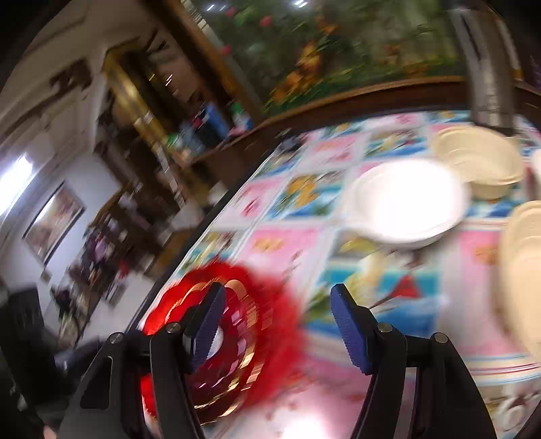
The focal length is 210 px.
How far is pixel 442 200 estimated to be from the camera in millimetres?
167

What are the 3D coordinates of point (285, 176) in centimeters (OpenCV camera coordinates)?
(2.0, -12.4, 44.5)

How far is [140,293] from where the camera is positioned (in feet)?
6.955

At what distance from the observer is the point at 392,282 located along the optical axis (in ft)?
0.555

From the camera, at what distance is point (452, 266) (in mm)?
140

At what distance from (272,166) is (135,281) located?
2.944 m

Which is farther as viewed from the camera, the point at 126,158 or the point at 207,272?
the point at 126,158

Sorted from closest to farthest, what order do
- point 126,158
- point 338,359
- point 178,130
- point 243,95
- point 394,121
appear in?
point 338,359 → point 394,121 → point 243,95 → point 178,130 → point 126,158

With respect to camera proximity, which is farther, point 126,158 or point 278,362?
point 126,158

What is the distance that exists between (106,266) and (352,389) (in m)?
3.881

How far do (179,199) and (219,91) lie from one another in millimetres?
1305

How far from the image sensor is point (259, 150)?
59.15 inches

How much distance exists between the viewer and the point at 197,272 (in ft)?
0.848

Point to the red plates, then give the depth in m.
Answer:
[236,337], 0.199 m

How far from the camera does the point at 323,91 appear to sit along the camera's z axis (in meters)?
1.036

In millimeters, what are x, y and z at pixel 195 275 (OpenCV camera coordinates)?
(-107, 57, 259)

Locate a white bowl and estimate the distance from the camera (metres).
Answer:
(405,199), 0.211 metres

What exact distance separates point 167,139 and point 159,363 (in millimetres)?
2282

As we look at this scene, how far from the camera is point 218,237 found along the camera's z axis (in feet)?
1.302
